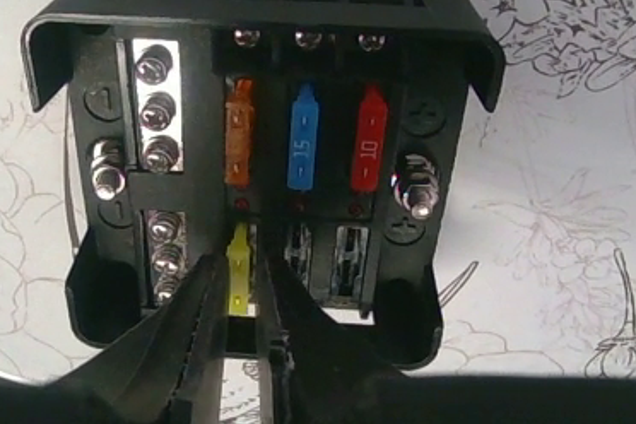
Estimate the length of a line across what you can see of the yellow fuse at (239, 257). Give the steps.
True span ≈ 2.2 cm
Endpoints: (239, 224), (239, 315)
Span in pixels = 315 − 224 = 91 px
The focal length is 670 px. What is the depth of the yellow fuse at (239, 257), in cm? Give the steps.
Distance = focal length × true span ÷ span in pixels = 670 × 2.2 ÷ 91 = 16.2 cm
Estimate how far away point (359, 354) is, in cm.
8.9
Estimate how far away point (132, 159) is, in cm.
14.7
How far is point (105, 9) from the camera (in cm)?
12.4
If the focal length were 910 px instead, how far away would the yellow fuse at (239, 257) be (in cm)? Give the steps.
Distance = focal length × true span ÷ span in pixels = 910 × 2.2 ÷ 91 = 22.0 cm
